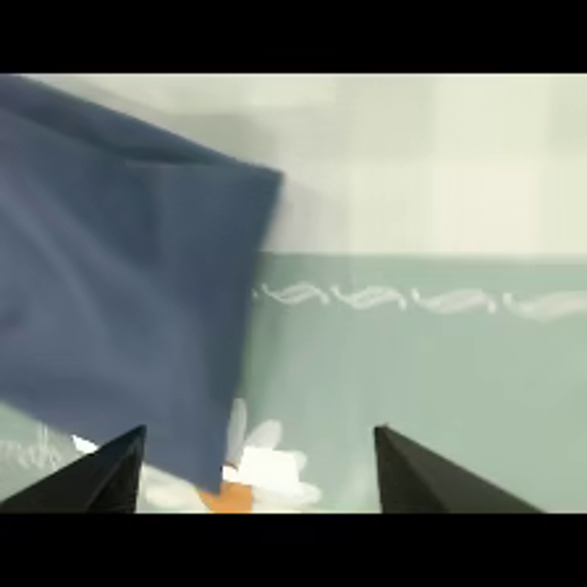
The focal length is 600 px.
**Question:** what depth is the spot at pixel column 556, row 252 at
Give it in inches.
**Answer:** 8.7 in.

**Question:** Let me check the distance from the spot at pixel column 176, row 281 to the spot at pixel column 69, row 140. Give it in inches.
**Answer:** 3.5 in.

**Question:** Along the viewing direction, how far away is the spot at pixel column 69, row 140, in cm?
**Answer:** 30.0 cm.

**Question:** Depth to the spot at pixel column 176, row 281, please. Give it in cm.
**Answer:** 30.1 cm.

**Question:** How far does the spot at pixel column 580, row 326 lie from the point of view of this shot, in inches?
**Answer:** 8.9 in.

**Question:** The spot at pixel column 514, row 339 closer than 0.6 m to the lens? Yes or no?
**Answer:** Yes.

